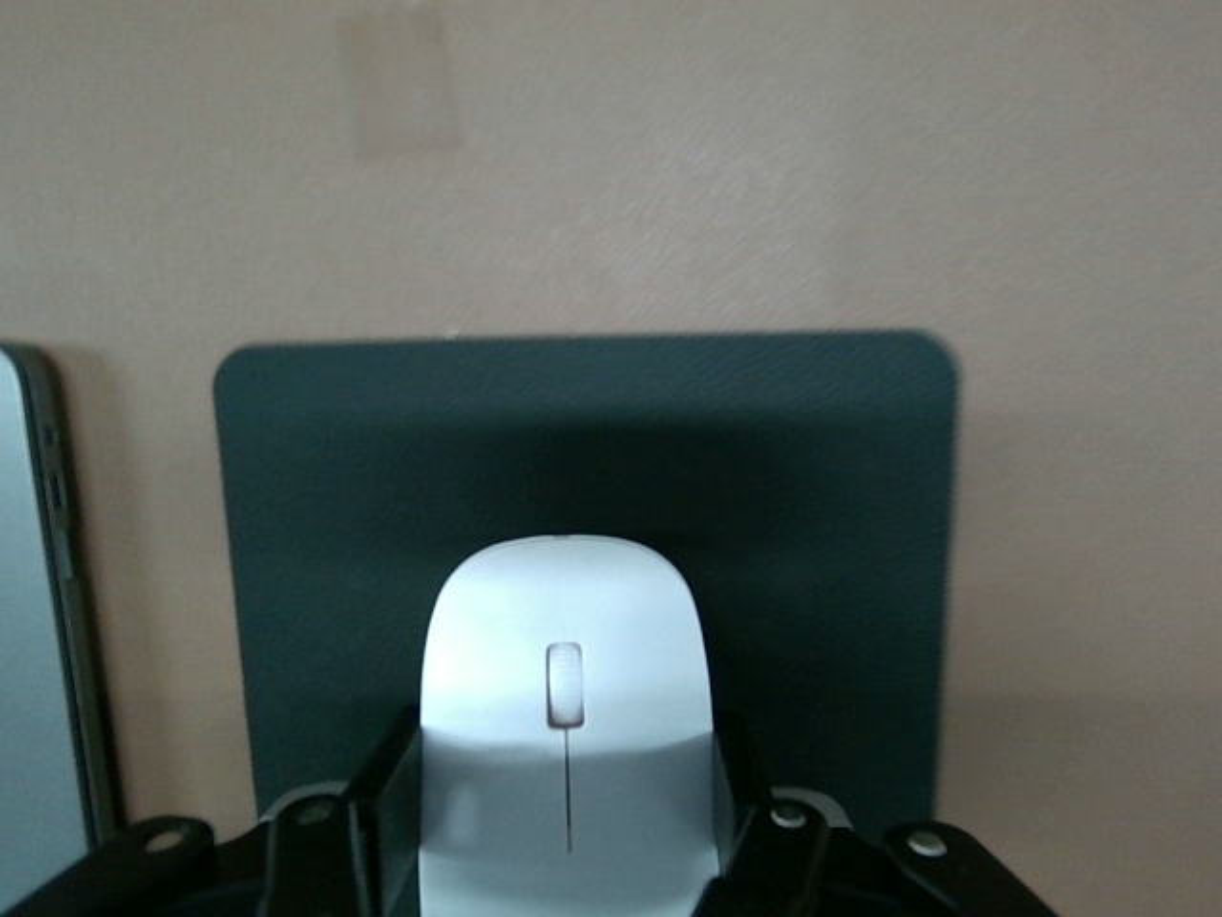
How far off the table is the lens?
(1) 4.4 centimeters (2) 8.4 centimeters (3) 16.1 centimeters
3

